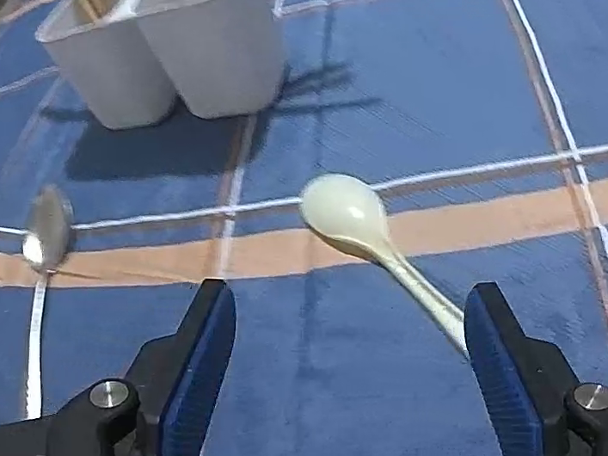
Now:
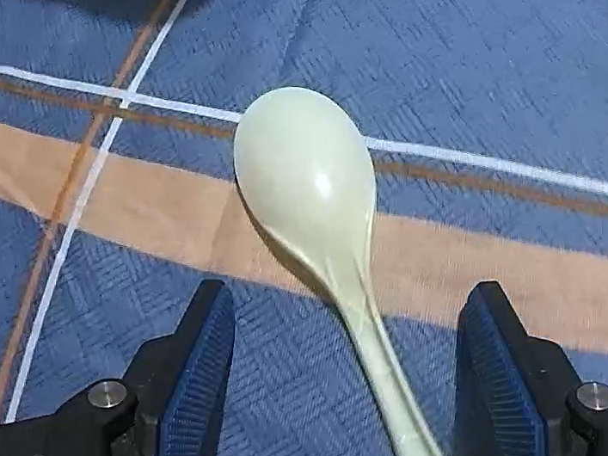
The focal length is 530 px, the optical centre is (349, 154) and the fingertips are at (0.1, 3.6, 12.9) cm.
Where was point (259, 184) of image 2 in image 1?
[321, 222]
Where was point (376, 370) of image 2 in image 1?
[409, 281]
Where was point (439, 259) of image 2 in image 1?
[425, 225]
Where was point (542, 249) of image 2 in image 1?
[478, 203]
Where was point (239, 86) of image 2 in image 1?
[294, 184]
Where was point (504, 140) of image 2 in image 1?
[443, 162]
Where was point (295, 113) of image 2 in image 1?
[328, 186]
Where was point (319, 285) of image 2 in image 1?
[367, 253]
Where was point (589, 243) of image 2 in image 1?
[503, 192]
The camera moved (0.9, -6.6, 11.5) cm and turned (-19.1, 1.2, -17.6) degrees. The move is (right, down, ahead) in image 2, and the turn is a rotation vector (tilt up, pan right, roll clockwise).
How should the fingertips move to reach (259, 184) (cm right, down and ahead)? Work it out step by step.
Match in image 1: (321, 222)
Lens distortion: small
Without the rotation = (321, 222) rotated by (19.1, -1.2, 17.6) degrees = (317, 32)
Disparity in y = 32 − 184 = -152 px
Pixels from centre = 32 − 154 = -122 px
Depth = (focal length × move down − pixels from centre × move ahead) ÷ disparity = (530 × (-6.6) − (-122) × 11.5) ÷ (-152) = (-3498 − (-1403)) ÷ (-152) = -2095 ÷ (-152) = 13.8 cm
Right of the camera = (x − centre x) × depth ÷ focal length = (259 − 349) × 13.8 ÷ 530 = -2.3 cm
Down from the camera = (y − centre y) × depth ÷ focal length = (184 − 154) × 13.8 ÷ 530 = 0.8 cm
Offset = (right, down, depth) − fingertips = (-2.3, 0.8, 13.8) − (0.1, 3.6, 12.9) = (-2.4, -2.8, 0.9) cm
Would closing now pinch that exact spot? no
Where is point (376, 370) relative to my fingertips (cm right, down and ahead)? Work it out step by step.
Match in image 1: (409, 281)
Lens distortion: large, but it mostly cancels out here
Without the rotation = (409, 281) rotated by (19.1, -1.2, 17.6) degrees = (383, 115)
Disparity in y = 115 − 370 = -255 px
Pixels from centre = 115 − 154 = -39 px
Depth = (focal length × move down − pixels from centre × move ahead) ÷ disparity = (530 × (-6.6) − (-39) × 11.5) ÷ (-255) = (-3498 − (-448.5)) ÷ (-255) = -3049.5 ÷ (-255) = 12.0 cm
Right of the camera ≈ 0.7 cm
Down from the camera ≈ 5.2 cm
Offset = (right, down, depth) − fingertips = (0.7, 5.2, 12.0) − (0.1, 3.6, 12.9) = (0.6, 1.6, -0.9) cm
Would closing now pinch that exact spot? maybe
